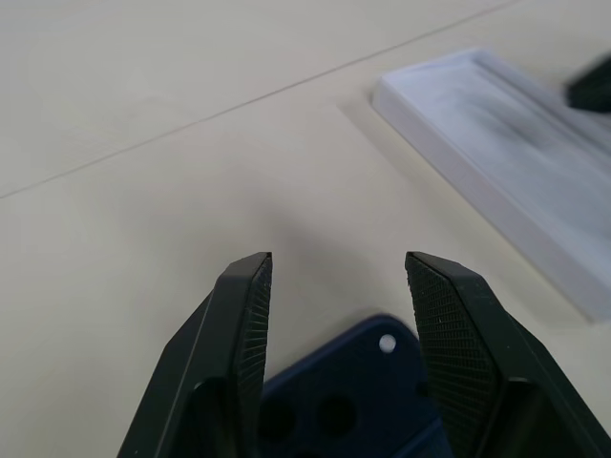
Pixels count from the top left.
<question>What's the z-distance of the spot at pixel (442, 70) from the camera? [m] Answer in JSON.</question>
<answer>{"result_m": 0.268}</answer>
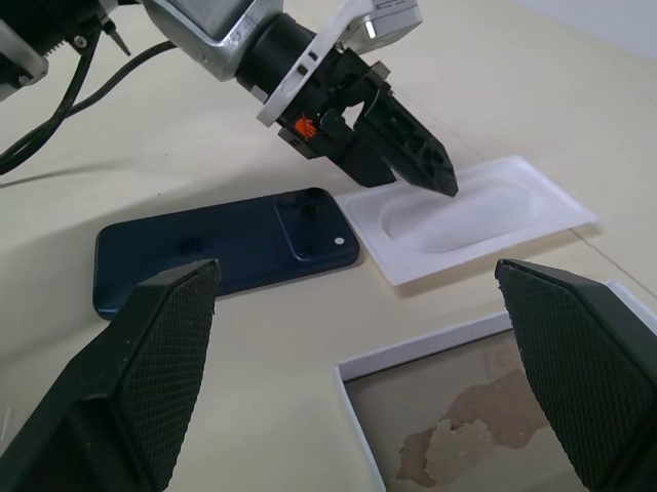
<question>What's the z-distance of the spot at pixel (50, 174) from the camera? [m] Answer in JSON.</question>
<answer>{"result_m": 0.316}</answer>
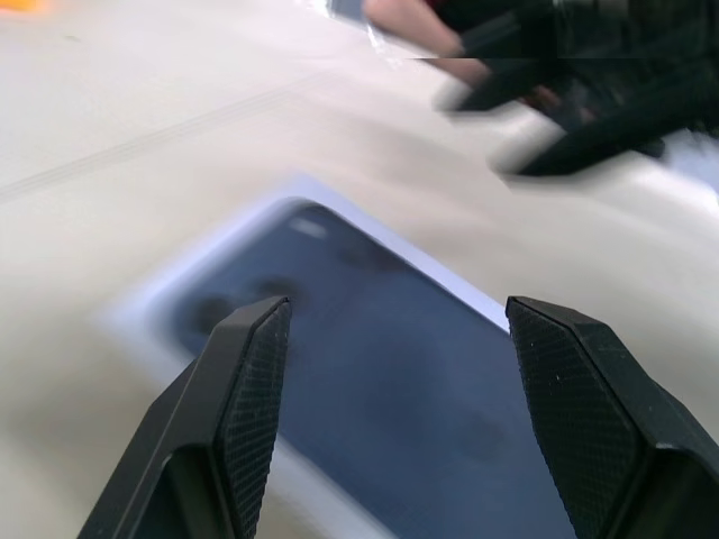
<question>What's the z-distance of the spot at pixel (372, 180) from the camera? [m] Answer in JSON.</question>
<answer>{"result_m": 0.281}</answer>
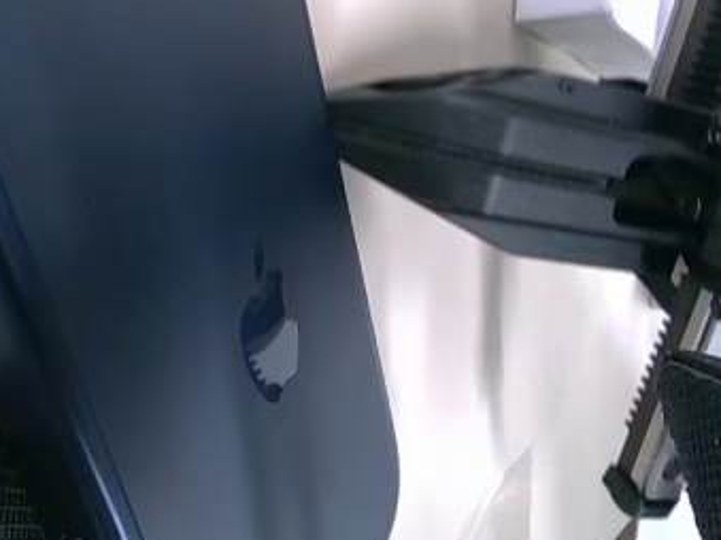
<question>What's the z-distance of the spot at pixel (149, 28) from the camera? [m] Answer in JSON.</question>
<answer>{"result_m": 0.085}</answer>
